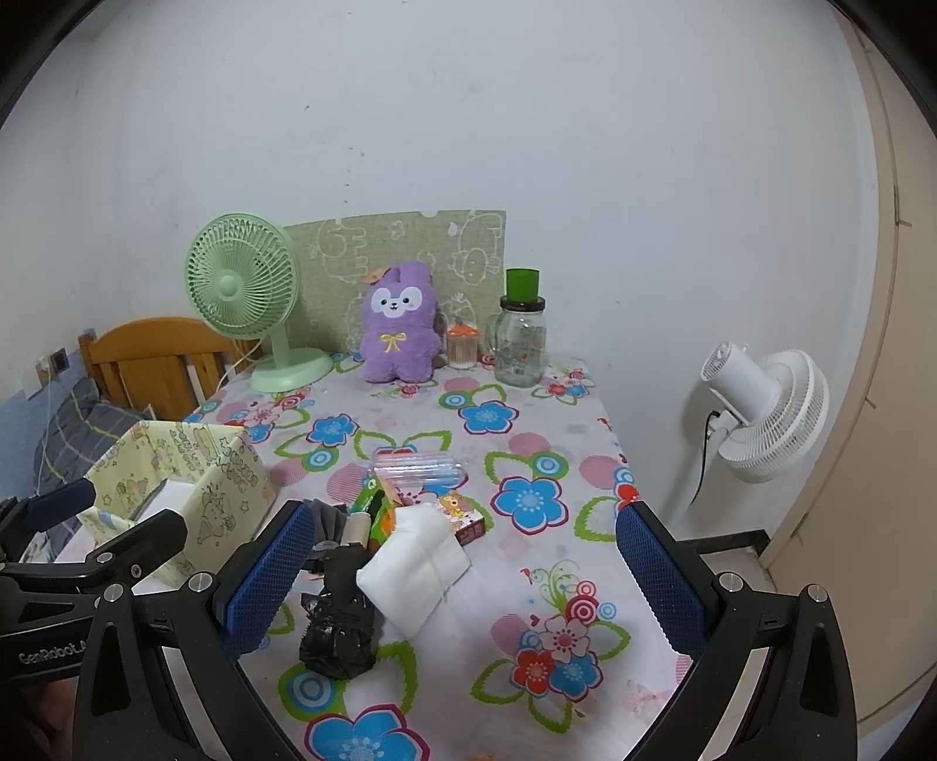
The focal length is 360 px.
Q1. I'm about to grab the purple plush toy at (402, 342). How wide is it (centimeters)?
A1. Something like 12.4cm.

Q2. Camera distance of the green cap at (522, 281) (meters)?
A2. About 0.515m.

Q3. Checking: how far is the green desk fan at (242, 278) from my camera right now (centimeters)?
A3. The camera is 44.5cm from the green desk fan at (242, 278).

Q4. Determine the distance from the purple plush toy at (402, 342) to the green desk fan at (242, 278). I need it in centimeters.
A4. Approximately 28.3cm.

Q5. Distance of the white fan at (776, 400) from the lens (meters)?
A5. 0.481m from the camera.

